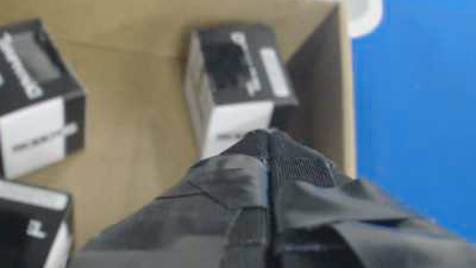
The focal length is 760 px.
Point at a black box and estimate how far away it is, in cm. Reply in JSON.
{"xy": [26, 95], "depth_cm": 37.2}
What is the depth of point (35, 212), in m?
0.34
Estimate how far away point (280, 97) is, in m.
0.40
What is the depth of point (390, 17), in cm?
51.9
